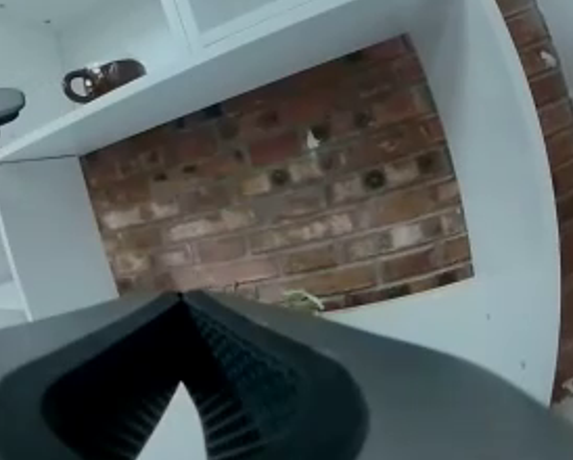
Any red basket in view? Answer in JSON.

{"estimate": false}

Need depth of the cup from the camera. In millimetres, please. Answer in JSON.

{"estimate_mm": 348}

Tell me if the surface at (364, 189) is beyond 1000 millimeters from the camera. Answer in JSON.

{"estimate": false}

